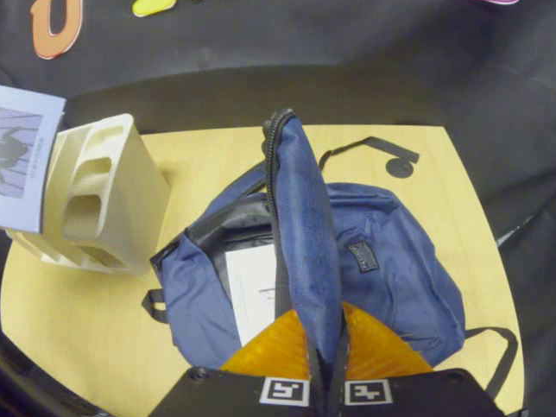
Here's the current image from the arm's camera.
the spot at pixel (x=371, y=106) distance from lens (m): 0.544
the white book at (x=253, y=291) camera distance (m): 0.372
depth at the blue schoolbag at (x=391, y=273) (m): 0.332
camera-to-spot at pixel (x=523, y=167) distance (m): 0.501
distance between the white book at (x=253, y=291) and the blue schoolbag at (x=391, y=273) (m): 0.185
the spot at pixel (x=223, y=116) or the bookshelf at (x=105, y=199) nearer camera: bookshelf at (x=105, y=199)
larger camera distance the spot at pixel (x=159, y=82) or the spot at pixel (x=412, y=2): spot at pixel (x=159, y=82)
